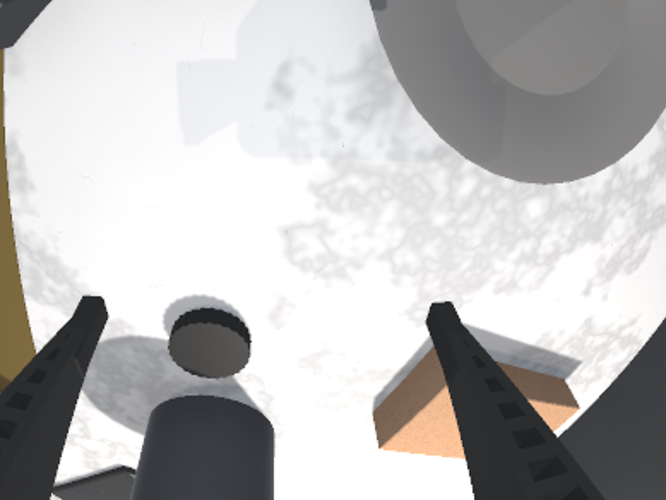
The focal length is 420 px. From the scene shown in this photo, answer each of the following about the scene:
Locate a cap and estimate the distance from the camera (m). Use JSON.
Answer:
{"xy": [209, 343], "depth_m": 0.209}

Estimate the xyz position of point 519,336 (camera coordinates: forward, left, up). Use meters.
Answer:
(0.255, -0.123, -0.056)

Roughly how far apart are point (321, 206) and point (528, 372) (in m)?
0.201

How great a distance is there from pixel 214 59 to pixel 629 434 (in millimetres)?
450

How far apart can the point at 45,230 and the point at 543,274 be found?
0.272 m

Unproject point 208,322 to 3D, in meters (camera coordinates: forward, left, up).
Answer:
(0.201, 0.061, -0.037)

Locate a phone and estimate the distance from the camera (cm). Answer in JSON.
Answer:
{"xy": [100, 492], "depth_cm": 31.8}

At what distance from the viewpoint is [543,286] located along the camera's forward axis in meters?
0.234

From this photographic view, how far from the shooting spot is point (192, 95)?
0.498 feet

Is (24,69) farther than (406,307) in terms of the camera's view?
No

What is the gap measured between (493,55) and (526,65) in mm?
17

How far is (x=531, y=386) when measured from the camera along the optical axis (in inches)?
10.25

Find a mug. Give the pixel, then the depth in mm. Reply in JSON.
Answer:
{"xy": [206, 475], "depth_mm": 204}

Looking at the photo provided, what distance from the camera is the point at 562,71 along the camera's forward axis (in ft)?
0.526

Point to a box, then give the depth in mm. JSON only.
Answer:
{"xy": [430, 411], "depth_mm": 233}

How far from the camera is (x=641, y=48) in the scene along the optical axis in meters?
0.152

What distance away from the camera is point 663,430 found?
27.9cm

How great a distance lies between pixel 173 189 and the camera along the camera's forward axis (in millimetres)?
173

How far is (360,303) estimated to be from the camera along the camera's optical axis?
0.221 metres
